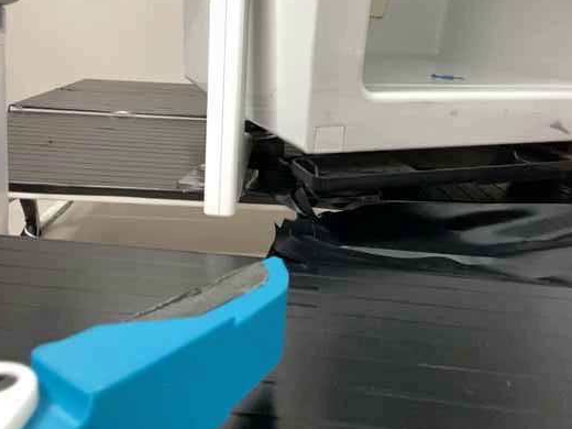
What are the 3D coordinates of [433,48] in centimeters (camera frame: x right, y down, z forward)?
(17.9, -20.1, 60.3)

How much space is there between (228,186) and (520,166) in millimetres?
233

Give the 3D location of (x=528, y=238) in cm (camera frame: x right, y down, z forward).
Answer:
(16.7, 1.6, 34.8)

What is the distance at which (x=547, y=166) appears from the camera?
39.2 centimetres

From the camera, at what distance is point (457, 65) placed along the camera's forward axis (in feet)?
1.80

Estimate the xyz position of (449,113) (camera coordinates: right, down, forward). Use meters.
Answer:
(0.106, -0.065, 0.323)

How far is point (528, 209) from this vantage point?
1.208 ft

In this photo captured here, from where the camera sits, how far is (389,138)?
1.017ft

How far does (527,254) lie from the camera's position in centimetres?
32.8

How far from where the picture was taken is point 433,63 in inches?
21.63

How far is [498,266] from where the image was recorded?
12.12 inches

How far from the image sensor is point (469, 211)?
36.6 centimetres

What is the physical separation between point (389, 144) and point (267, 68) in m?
0.09

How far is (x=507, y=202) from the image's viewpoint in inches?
15.60
